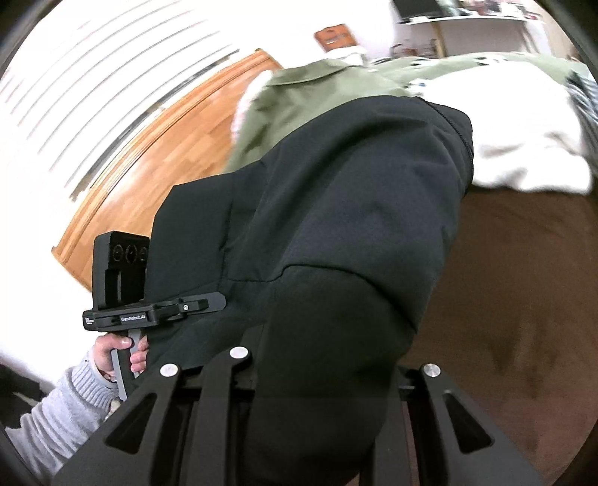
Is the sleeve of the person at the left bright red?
No, it is light grey.
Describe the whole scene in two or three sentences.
A gripper in the foreground holds up a piece of black fabric over a brown, cloth-like surface. Green and white fabrics lie behind it, near a wooden panel and a wall area with horizontal slats. At the left, a hand in a light grey sleeve holds another black gripper device, and a desk with a dark screen is in the background.
In this picture, how far from the camera is the spot at (237,141)? Answer in a sentence.
Along the camera's viewing axis, the spot at (237,141) is 60.4 cm out.
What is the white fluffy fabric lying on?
The brown surface
What's the range from the camera to the point at (168,157)? Answer in a sentence.
In this image, the depth of the point at (168,157) is roughly 78.5 cm.
Say whether the spot at (135,144) is located less than 30 cm from the camera that shot this.
no
